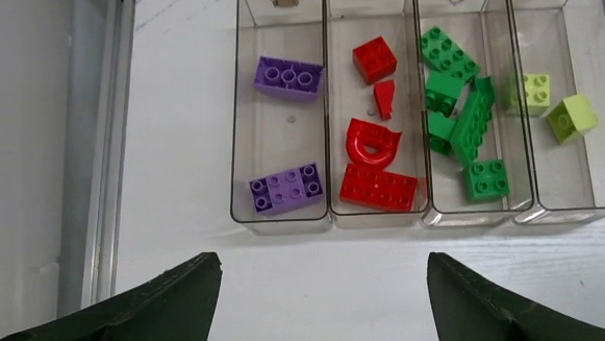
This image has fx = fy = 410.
**Does the purple brick near x=283, y=79 sit sideways between the green brick near x=443, y=54 and the image's left edge?**
yes

**Sliding the small green lego near x=573, y=119 toward the green brick near x=443, y=54? Push it left or right, as the camera sees it?**
left

**Should I advise someone starting from the small green lego near x=573, y=119 to search to the left in the image for the purple brick near x=283, y=79?**
yes

